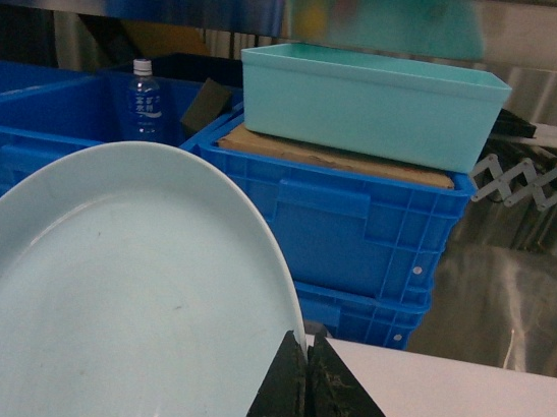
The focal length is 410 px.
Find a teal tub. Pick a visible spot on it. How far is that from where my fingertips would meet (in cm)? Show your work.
Where the fingertips would meet: pixel (300, 345), depth ≈ 10.1 cm
Teal tub: pixel (427, 114), depth ≈ 46.8 cm
Ahead = object depth - fingertip depth = 46.8 - 10.1 = 36.7 cm
Right of the fingertips ≈ 17.8 cm
Down from the fingertips ≈ -18.3 cm
Total distance = sqrt(ahead^2 + right^2 + down^2) = sqrt(36.7^2 + 17.8^2 + (-18.3)^2) = 44.7 cm
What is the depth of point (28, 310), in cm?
16.5
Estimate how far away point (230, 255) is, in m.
0.133
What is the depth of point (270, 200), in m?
0.489
